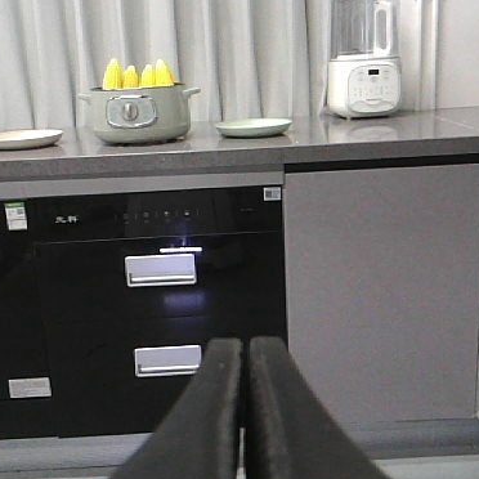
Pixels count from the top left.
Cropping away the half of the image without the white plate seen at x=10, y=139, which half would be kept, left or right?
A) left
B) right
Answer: A
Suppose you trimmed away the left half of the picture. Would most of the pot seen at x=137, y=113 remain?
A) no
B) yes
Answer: A
